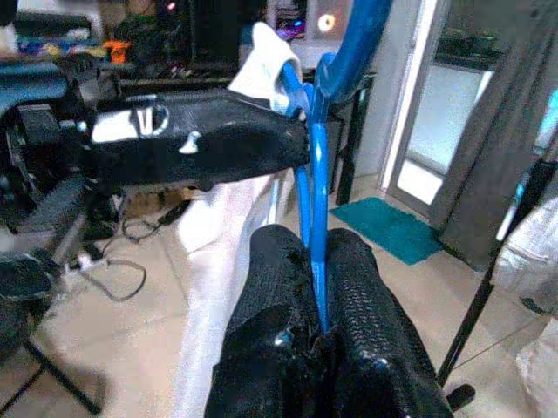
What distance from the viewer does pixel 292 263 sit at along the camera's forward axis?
0.07m

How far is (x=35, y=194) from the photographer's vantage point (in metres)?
0.11

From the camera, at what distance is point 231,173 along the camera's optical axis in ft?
0.36

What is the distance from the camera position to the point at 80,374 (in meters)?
0.89

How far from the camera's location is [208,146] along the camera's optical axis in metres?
0.11

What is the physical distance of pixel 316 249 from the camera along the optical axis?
8.3 centimetres

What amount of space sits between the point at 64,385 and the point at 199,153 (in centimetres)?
92.8

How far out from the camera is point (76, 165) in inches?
4.32

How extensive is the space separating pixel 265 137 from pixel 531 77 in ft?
4.36

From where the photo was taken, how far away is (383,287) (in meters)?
0.07

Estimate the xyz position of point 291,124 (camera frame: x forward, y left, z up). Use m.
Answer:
(0.106, -0.004, 0.024)

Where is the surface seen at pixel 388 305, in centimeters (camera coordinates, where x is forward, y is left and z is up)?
(6.7, -2.1, -1.9)

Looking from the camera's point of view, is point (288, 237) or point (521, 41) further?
point (521, 41)

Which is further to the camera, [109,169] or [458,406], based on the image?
[458,406]

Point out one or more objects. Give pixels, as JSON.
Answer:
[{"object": "hanger", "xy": [314, 192]}]

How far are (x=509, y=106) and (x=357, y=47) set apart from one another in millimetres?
1394

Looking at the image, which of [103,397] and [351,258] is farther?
[103,397]
